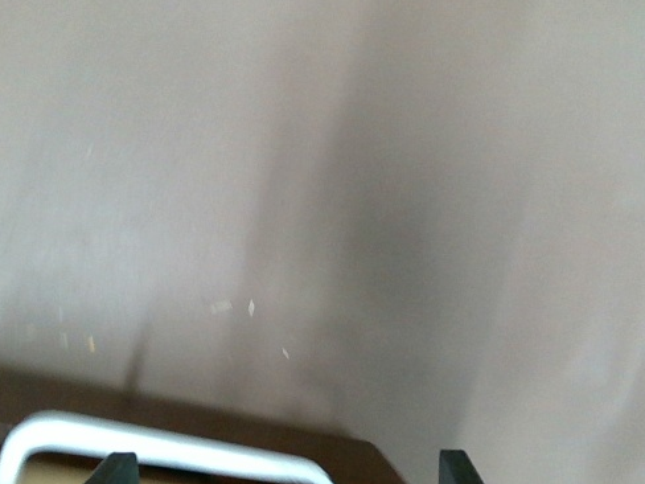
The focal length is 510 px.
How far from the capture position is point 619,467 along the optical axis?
19.69 inches

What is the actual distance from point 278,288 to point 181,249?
8.2 centimetres

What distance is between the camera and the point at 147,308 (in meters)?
0.39

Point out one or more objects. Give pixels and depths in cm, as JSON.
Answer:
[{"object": "white handle", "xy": [167, 458], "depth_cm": 25.6}]

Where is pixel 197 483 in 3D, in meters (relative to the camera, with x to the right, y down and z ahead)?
(-0.064, 0.124, 0.256)

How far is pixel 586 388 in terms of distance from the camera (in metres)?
0.49

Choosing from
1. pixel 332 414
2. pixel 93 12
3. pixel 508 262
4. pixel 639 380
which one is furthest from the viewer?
pixel 639 380

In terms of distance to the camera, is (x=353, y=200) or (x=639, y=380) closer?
(x=353, y=200)

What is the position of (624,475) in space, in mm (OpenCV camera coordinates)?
(306, 236, 502)

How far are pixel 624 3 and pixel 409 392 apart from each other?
0.41 meters

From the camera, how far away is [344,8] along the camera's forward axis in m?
0.42

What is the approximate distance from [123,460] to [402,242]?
329mm

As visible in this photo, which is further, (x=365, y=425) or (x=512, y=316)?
(x=512, y=316)

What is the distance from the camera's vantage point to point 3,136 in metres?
0.36

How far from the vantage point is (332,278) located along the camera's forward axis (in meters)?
0.42

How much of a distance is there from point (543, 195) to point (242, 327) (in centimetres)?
29.5

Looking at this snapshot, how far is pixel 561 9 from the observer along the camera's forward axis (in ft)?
1.53

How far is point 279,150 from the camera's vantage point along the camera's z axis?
41.1 cm
